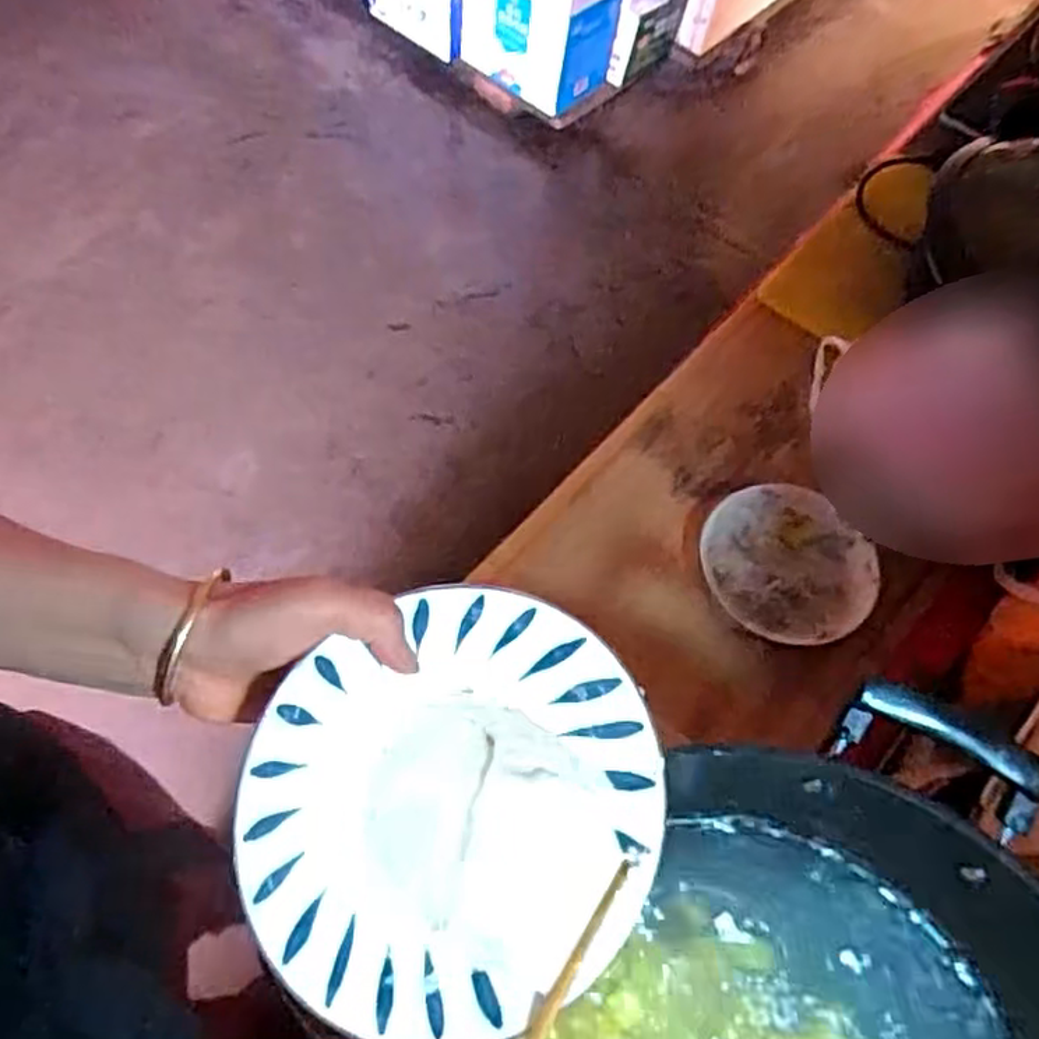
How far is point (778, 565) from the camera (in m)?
0.896
